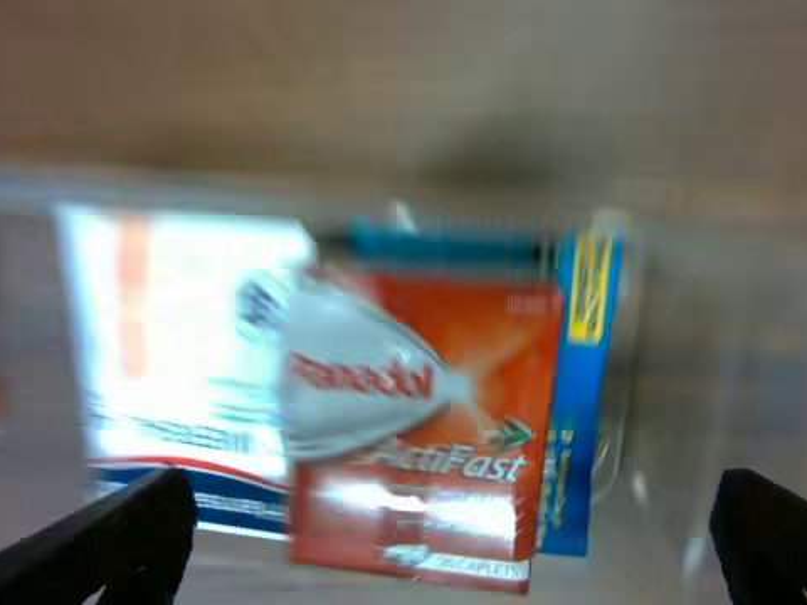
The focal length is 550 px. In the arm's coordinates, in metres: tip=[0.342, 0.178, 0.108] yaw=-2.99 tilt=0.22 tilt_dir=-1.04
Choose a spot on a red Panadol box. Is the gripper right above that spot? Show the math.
Red Panadol box: at (416, 427)
Where the gripper would land: (460, 398)
Offset right in the picture: about -0.011 m
Offset up in the picture: about -0.008 m
Picture right, in the arm's axes = (cos(yaw), sin(yaw)) = (cos(-2.99), sin(-2.99)) = (-0.989, -0.151)
Picture up, in the arm's axes = (-sin(yaw), cos(yaw)) = (0.151, -0.989)
Move = offset right * picture right + offset up * picture up = -0.011 * (-0.989, -0.151) + (-0.008) * (0.151, -0.989) = (0.010, 0.010) m
Goal = tip + move = (0.342, 0.178) + (0.010, 0.010) = (0.352, 0.188) m
Distance to move = sqrt(0.010^2 + 0.010^2) = 0.014 m
Lined up (within 0.02 m)? 0.014 < 0.02, so yes
